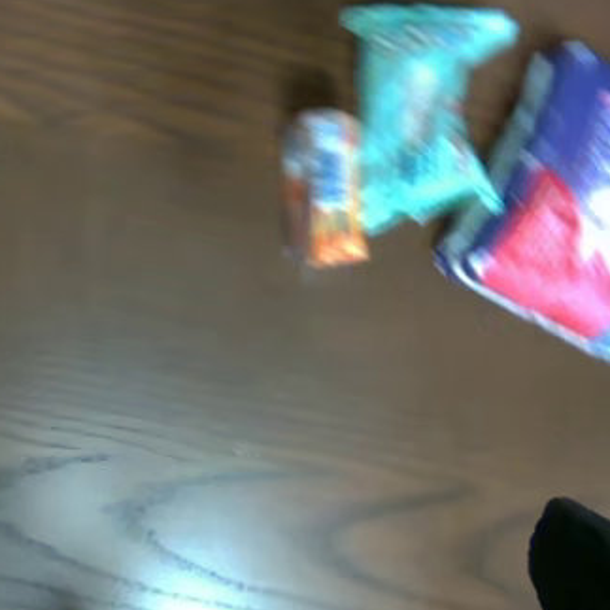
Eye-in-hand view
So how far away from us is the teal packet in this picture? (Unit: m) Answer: 0.319 metres.
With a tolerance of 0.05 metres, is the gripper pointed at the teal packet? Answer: No.
